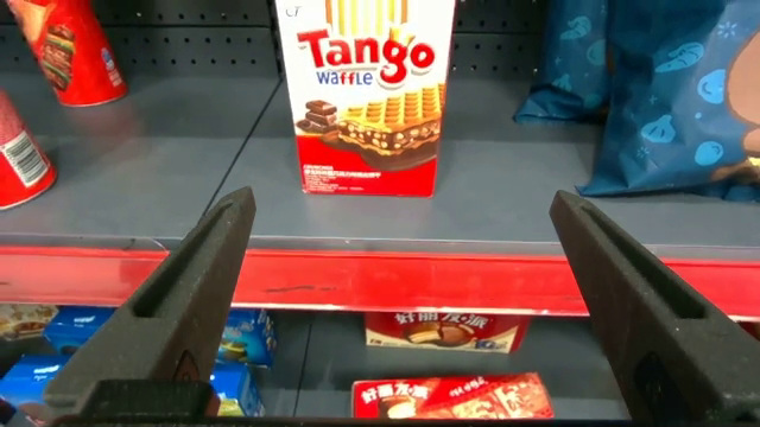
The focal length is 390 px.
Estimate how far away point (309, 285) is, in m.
0.267
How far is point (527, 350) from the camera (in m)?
0.653
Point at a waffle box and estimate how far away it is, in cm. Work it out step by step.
Position in the image: (365, 96)
Edges: (290, 98), (444, 98)
Size in the image = 444 - 290 = 154 px
Real size: about 10.6 cm
Distance = focal length * real size / size in the image = 390 * 10.6 / 154 = 26.8 cm
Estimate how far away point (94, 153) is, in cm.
35.0
